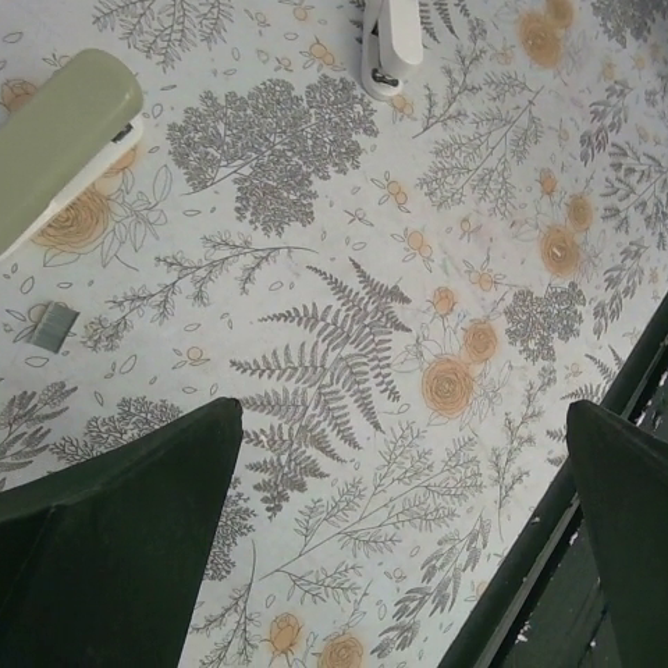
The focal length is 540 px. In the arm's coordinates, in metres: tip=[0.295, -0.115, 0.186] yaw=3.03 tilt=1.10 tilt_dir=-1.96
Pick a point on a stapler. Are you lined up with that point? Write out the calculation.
Stapler: at (74, 128)
Going straight down, the gripper lands at: (257, 418)
Error right in the picture ≈ -0.095 m
Error up in the picture ≈ 0.119 m
Picture right, in the arm's axes = (cos(yaw), sin(yaw)) = (cos(3.03), sin(3.03)) = (-0.994, 0.111)
Picture up, in the arm's axes = (-sin(yaw), cos(yaw)) = (-0.111, -0.994)
Move = error right · picture right + error up · picture up = -0.095 · (-0.994, 0.111) + 0.119 · (-0.111, -0.994) = (0.081, -0.129) m
Target = tip + move = (0.295, -0.115) + (0.081, -0.129) = (0.376, -0.244) m
Length of the move = √(0.081² + (-0.129)²) = 0.152 m
Lined up (within 0.02 m)? 0.152 ≥ 0.02, so no
